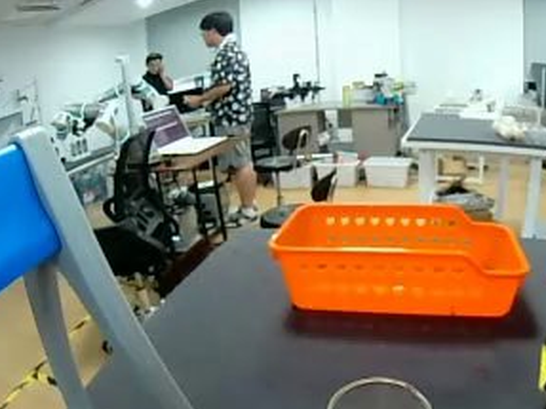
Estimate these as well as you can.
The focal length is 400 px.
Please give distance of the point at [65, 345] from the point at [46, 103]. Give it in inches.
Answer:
200.7
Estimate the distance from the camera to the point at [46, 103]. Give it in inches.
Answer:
171.8
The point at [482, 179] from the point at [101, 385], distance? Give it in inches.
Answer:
149.5
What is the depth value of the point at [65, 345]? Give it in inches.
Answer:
10.8
